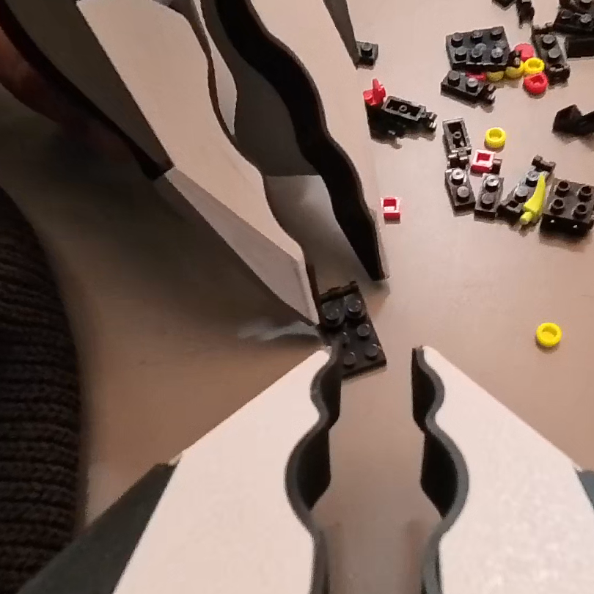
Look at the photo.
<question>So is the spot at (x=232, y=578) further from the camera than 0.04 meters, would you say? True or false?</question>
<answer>true</answer>
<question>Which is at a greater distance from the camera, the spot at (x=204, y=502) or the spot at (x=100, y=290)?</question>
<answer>The spot at (x=100, y=290) is the farther one.</answer>
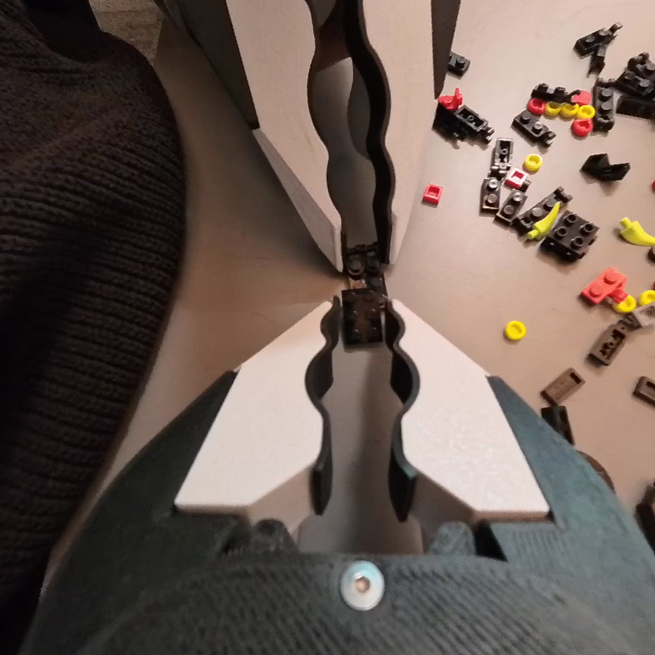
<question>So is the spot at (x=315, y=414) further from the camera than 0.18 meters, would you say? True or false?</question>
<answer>false</answer>
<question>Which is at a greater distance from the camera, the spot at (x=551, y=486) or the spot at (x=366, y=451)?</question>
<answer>The spot at (x=366, y=451) is the farther one.</answer>
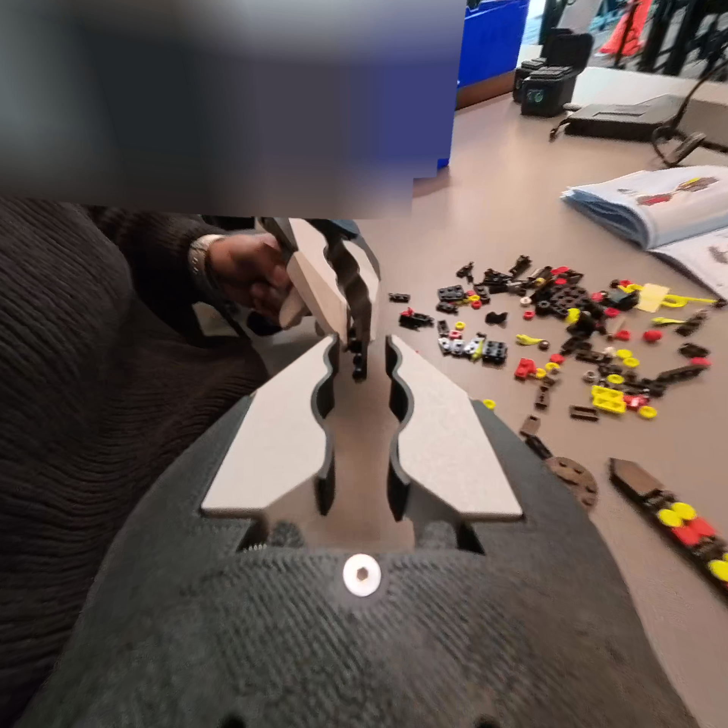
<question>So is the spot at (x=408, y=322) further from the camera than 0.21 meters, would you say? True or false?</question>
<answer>true</answer>
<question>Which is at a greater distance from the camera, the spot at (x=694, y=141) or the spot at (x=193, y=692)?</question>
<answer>The spot at (x=694, y=141) is the farther one.</answer>
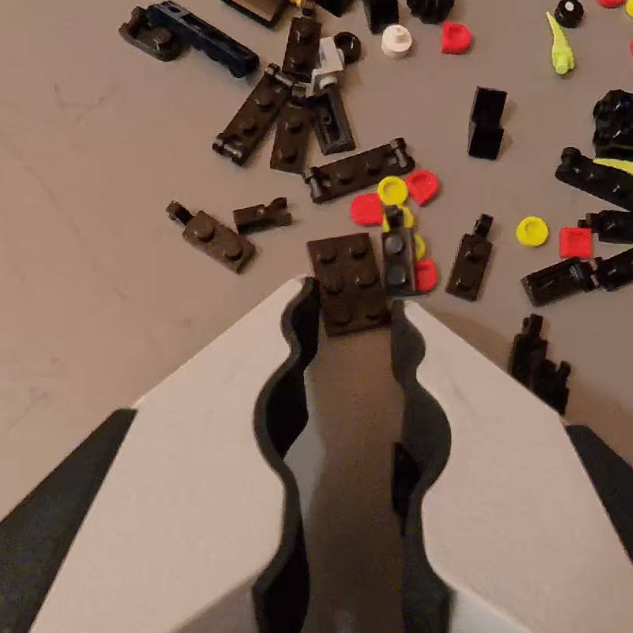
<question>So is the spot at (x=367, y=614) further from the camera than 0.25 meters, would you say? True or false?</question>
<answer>false</answer>
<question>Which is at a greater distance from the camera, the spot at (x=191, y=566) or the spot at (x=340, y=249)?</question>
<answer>The spot at (x=340, y=249) is the farther one.</answer>
